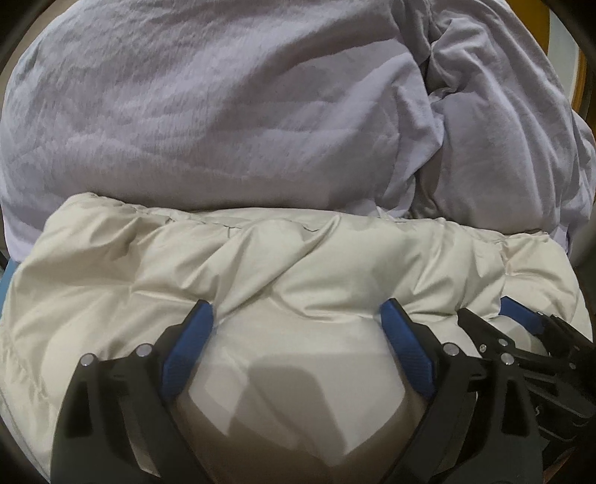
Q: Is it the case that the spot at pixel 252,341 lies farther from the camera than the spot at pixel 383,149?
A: no
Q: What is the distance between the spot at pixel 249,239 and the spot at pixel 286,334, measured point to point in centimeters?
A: 4.8 centimetres
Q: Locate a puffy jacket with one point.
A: 298,261
